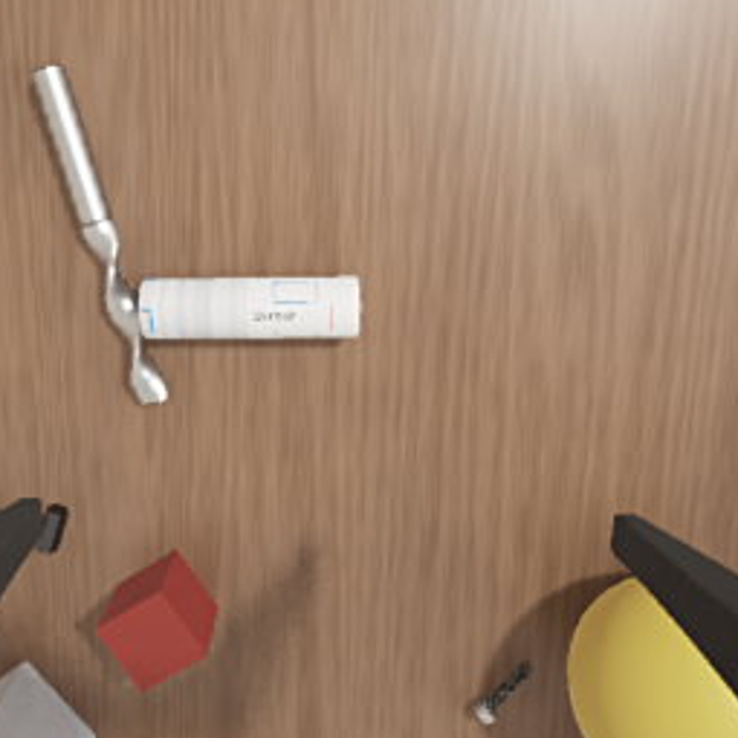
**how far the battery located at (250, 308) from the hex key located at (53, 522)
Measure in centimeters. Just the number.**
10.2

**how far the cube located at (157, 620) from the ball located at (675, 724)
Measure in centimeters. Just the number.**
14.2

**how far the bolt located at (502, 693) from the point at (293, 403)
Measure in centimeters. Just the number.**
12.1

**how far the point at (111, 322) from the point at (68, 629)
Measure in centimeters. Just the number.**
11.3

